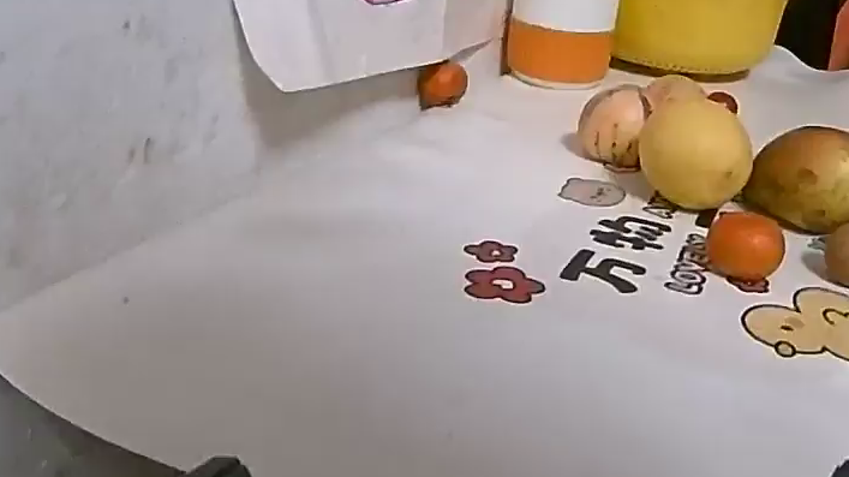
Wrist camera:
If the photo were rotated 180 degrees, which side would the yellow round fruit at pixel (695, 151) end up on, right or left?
left
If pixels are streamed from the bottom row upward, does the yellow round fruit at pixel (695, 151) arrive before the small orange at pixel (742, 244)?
no
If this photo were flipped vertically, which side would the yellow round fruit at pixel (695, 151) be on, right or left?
right
